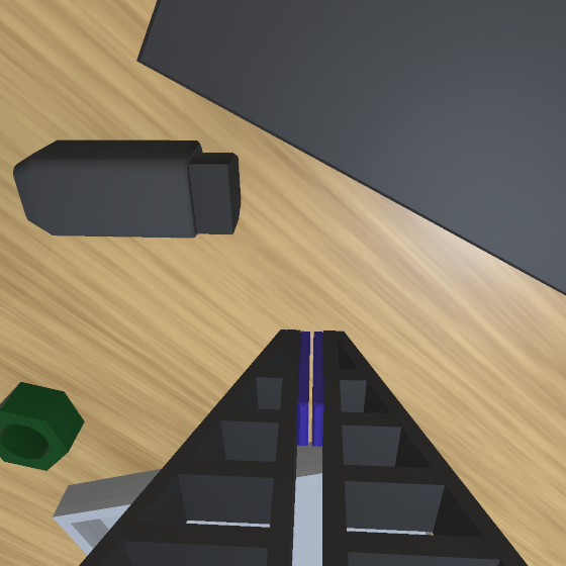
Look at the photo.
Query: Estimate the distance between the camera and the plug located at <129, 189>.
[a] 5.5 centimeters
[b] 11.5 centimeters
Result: [b] 11.5 centimeters
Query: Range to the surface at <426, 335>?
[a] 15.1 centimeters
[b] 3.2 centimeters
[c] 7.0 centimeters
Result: [a] 15.1 centimeters
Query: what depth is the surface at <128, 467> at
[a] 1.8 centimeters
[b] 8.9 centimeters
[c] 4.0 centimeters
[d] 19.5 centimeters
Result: [d] 19.5 centimeters
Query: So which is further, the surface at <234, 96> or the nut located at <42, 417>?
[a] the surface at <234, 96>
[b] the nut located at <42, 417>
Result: [b] the nut located at <42, 417>
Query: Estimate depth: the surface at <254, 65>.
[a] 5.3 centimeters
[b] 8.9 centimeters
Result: [b] 8.9 centimeters
